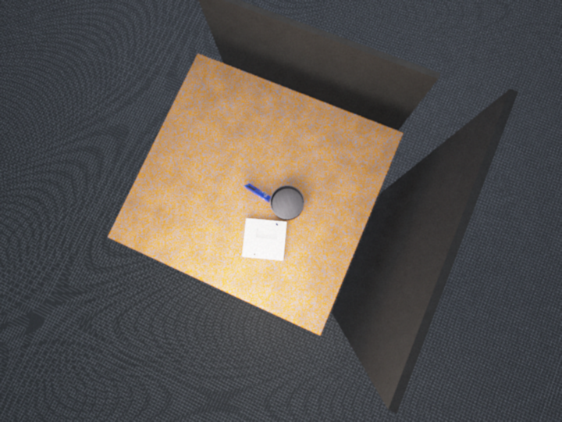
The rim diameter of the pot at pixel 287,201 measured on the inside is 10.8 cm.
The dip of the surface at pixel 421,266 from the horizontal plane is 90 deg.
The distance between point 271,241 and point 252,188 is 19.0 cm.
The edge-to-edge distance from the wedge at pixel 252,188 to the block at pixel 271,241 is 6.2 cm.
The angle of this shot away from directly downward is 8 deg.
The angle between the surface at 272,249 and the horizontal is 0 deg.
